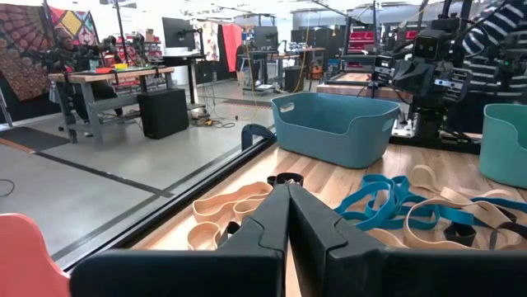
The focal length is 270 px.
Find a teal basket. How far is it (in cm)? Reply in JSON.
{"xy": [352, 126], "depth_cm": 54.9}
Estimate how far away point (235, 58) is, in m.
4.91
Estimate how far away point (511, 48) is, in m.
1.35
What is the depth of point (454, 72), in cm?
49.0
